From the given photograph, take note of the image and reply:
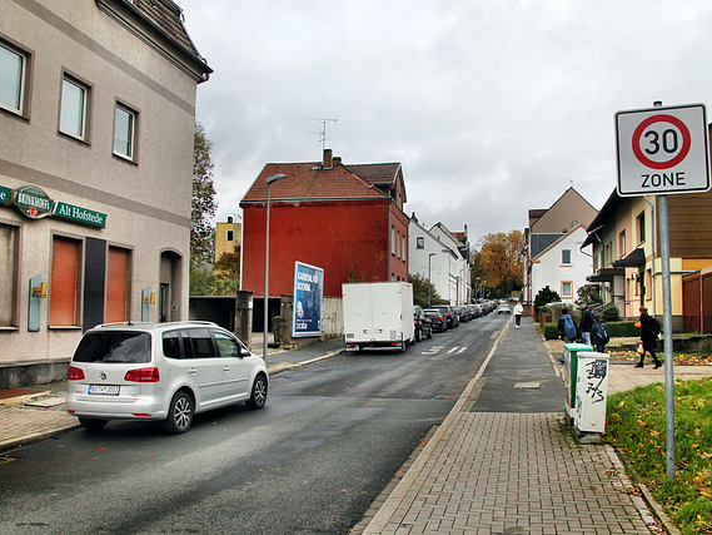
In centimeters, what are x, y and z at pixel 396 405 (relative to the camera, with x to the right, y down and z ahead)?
(76, 260, 1250)

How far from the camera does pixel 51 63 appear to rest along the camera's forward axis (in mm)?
14314

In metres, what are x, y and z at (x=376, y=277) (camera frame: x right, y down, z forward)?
(1.25, 0.63, 41.29)

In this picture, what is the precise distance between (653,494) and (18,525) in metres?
5.40

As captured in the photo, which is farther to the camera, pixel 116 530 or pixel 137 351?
pixel 137 351

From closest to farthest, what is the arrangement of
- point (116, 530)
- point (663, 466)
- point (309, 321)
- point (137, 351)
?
1. point (116, 530)
2. point (663, 466)
3. point (137, 351)
4. point (309, 321)

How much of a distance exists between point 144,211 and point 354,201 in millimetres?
25005

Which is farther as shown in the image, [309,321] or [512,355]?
[309,321]

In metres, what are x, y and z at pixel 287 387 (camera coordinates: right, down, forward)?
(-1.60, 2.80, 15.50)

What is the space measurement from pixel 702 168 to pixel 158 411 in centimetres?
741

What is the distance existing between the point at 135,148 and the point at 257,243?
25547mm

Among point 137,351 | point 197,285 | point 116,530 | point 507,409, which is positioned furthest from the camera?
point 197,285

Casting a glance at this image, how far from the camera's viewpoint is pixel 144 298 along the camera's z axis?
57.1 feet

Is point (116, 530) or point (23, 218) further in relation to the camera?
point (23, 218)

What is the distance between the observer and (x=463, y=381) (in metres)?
16.2

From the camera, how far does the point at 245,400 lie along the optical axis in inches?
465

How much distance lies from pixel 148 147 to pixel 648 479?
49.6 feet

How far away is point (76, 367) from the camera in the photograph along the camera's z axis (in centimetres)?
963

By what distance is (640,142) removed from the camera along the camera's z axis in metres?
5.81

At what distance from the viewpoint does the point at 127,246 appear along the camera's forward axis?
16.7m

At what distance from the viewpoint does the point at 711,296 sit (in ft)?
68.4

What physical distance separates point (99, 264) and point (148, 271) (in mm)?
2006

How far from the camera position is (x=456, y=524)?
5.17m
